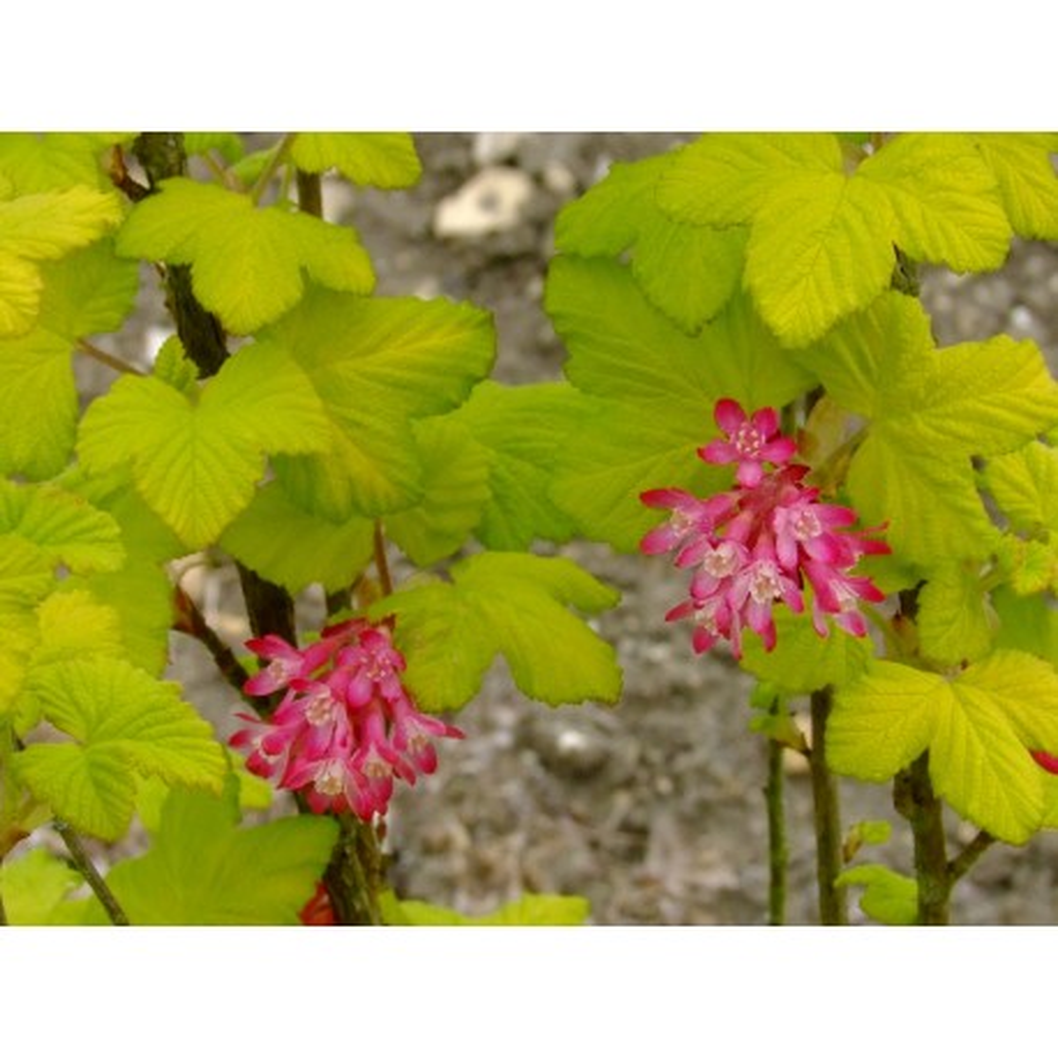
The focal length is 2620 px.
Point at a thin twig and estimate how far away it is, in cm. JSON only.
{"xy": [825, 816], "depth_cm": 78.1}
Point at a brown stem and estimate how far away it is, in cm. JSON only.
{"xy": [209, 363], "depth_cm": 69.3}
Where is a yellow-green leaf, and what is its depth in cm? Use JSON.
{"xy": [243, 250], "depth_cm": 63.3}
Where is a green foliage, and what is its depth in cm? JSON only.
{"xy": [839, 218], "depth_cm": 59.3}
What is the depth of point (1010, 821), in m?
0.620
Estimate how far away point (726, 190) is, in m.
0.604
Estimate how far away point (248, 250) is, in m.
0.632
